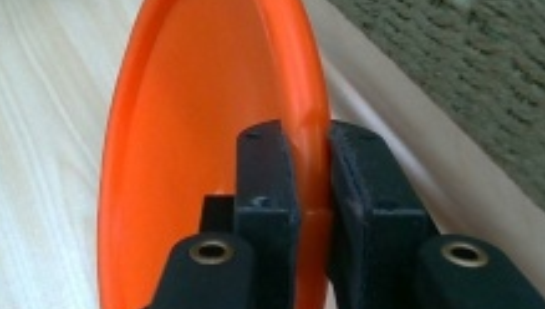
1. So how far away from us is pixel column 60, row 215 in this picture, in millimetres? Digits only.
281
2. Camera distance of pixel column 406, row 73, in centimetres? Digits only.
28.6
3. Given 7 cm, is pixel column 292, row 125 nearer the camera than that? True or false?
false
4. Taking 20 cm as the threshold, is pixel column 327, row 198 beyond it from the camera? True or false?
false
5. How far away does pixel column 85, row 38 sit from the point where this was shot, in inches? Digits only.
13.1
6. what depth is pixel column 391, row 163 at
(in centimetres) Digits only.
8.8
